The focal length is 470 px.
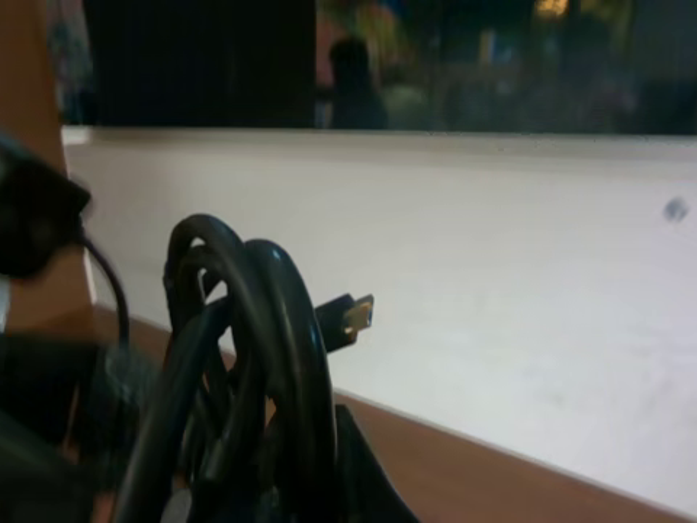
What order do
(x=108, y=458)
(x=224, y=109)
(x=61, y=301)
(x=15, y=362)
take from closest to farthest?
(x=15, y=362), (x=108, y=458), (x=224, y=109), (x=61, y=301)

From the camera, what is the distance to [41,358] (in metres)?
0.177

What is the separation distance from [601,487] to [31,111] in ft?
3.563

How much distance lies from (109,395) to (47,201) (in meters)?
0.086

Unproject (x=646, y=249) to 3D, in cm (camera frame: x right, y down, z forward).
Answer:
(29.4, -1.2, 48.1)

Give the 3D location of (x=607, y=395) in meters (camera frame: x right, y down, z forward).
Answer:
(0.288, 0.150, 0.540)

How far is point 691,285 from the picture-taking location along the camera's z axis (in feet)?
1.544

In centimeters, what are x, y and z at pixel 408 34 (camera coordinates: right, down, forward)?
(7.7, -29.4, 61.1)

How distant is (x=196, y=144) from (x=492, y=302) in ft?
1.702

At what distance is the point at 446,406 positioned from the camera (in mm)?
654

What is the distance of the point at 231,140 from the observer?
720 mm

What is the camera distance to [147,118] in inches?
36.55

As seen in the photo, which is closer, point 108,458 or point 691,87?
point 108,458

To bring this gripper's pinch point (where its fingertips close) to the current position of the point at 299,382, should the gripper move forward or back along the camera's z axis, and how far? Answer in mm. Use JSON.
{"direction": "back", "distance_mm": 17}

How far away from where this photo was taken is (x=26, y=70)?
2.712 ft

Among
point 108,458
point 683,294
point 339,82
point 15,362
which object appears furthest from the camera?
point 339,82

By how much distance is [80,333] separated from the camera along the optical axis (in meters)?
0.924

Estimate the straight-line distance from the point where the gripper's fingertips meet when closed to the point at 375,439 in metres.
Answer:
0.590

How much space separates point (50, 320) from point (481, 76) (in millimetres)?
968

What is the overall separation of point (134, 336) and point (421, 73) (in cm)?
72.3

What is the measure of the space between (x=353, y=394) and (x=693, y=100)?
1.817 feet

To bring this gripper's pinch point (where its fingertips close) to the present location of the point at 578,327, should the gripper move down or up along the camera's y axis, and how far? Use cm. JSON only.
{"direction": "down", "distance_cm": 3.9}

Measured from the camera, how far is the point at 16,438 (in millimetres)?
96

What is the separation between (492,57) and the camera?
566 millimetres

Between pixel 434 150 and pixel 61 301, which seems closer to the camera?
pixel 434 150

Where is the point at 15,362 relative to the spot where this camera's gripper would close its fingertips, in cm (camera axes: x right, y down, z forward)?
(-11.7, 0.3, 7.1)
